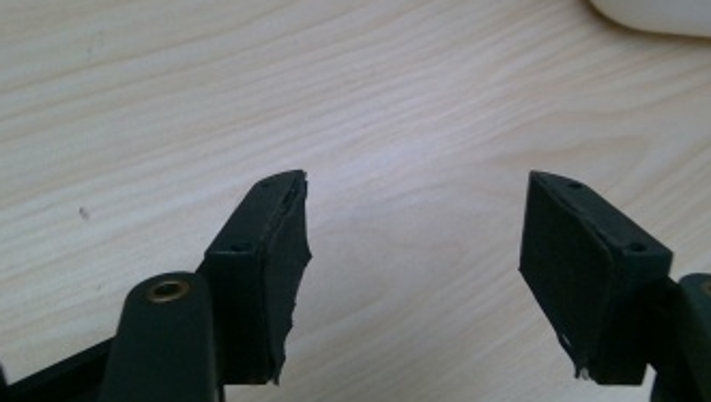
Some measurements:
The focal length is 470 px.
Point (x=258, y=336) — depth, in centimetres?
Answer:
~7.8 cm
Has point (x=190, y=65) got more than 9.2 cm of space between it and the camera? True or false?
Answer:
True
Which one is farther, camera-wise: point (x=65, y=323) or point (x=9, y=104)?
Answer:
Point (x=9, y=104)
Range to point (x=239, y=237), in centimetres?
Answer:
~7.8 cm
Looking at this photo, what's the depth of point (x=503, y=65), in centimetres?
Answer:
~20.0 cm
